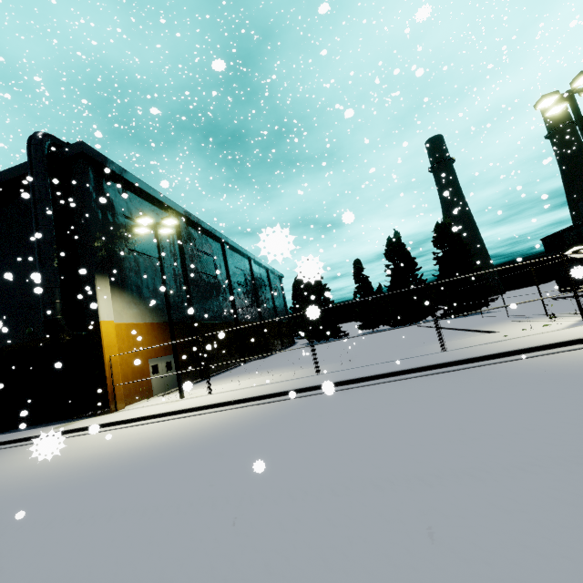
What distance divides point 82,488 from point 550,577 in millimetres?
8190

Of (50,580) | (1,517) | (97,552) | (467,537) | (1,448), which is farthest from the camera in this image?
(1,448)

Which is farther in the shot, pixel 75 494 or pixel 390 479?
pixel 75 494

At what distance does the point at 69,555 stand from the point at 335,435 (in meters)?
4.72

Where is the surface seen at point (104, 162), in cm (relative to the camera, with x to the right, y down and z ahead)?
(-1192, -821, 1856)

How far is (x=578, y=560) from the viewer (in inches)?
97.0

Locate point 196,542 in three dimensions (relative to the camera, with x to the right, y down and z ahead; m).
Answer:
(-1.24, 3.26, 3.79)

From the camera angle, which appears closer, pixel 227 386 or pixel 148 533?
pixel 148 533

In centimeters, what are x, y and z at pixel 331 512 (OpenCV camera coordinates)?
(52, 289, 381)

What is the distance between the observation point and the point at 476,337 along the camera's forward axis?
14.6 m

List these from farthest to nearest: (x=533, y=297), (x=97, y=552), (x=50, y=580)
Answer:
(x=533, y=297) → (x=97, y=552) → (x=50, y=580)

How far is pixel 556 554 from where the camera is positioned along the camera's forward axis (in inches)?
101

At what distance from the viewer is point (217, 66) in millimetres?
3033

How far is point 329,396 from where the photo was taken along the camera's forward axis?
10062 millimetres

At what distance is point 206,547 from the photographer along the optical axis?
3.63m

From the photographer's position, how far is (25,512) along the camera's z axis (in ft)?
18.3

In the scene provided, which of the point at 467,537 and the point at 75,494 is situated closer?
the point at 467,537

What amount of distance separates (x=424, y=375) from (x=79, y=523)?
971cm

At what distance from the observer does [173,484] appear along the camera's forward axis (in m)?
5.71

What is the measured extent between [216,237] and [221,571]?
33.6 metres

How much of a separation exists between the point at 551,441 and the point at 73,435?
640 inches

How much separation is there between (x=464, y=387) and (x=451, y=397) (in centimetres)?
89

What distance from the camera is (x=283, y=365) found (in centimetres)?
2242
